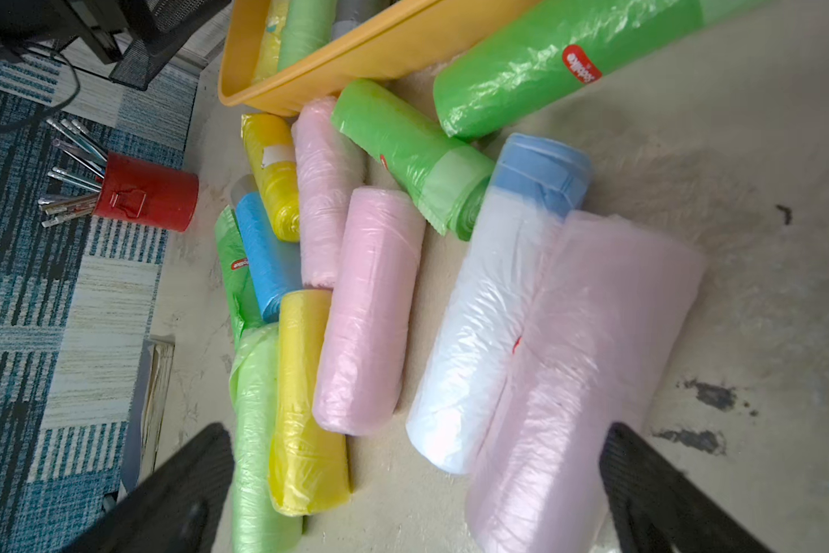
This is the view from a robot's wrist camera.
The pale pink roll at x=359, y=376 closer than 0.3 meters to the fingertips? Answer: Yes.
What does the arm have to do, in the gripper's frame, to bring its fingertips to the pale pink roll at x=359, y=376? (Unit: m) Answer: Left 0.033 meters / down 0.081 meters / forward 0.100 meters.
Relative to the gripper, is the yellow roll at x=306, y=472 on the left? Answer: Yes.
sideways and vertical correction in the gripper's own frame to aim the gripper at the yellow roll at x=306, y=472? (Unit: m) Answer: Left 0.070 meters / down 0.149 meters.
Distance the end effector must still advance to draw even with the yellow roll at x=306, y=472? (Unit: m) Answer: 0.090 meters.
